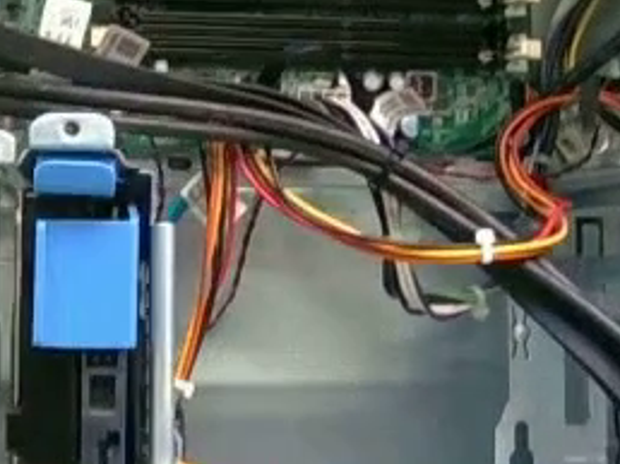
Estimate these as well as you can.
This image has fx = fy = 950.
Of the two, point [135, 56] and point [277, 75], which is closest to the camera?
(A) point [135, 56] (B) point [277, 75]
A
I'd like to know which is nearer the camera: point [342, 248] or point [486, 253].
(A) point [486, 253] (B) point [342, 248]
A
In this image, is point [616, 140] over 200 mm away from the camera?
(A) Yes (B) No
A
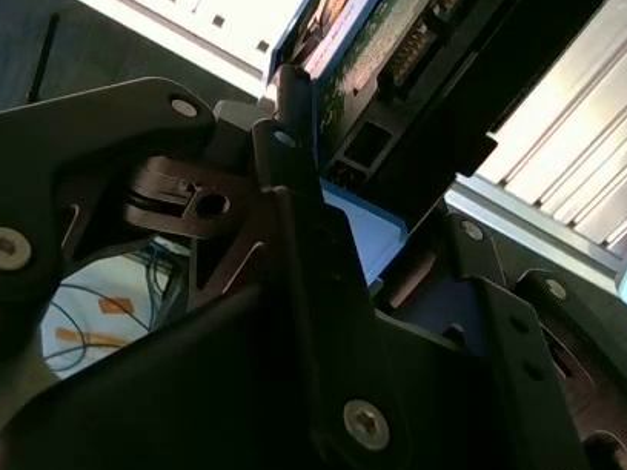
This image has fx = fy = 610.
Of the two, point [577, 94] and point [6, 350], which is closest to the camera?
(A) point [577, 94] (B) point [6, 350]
B
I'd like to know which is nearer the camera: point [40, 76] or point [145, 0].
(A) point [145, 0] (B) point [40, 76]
A
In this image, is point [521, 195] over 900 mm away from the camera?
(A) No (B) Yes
A
